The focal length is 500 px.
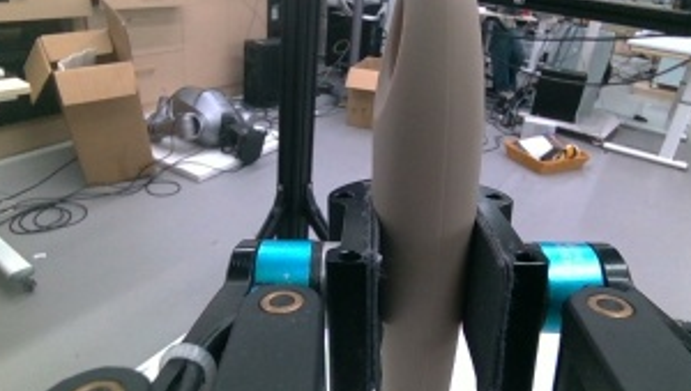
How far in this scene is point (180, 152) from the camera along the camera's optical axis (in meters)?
2.45

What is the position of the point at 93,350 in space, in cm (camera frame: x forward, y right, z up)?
(136.3, -67.5, -41.8)

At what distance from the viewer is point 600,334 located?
62mm

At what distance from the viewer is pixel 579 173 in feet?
9.15

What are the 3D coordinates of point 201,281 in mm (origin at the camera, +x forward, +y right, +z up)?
(1657, -469, -283)

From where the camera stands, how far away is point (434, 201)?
0.281ft

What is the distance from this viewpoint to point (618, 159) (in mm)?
3047

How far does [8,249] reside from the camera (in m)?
1.62

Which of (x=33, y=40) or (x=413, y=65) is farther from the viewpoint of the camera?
(x=33, y=40)

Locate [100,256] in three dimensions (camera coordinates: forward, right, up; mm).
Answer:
(1736, -834, -209)

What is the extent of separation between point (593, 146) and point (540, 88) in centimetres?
52.6

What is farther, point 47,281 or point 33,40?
point 33,40

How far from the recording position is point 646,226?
88.96 inches

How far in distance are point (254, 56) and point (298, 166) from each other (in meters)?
1.83

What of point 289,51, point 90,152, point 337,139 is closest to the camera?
point 289,51

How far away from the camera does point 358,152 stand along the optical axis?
2.74m

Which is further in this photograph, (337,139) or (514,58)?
(514,58)

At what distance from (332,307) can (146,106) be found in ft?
9.52

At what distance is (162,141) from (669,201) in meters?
2.62

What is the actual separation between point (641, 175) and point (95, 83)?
282.1cm

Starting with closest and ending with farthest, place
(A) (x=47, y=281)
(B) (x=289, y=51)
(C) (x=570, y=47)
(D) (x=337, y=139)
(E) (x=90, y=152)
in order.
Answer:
(B) (x=289, y=51)
(A) (x=47, y=281)
(E) (x=90, y=152)
(D) (x=337, y=139)
(C) (x=570, y=47)

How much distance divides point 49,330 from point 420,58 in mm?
1631

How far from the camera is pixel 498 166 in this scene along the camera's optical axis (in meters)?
2.79
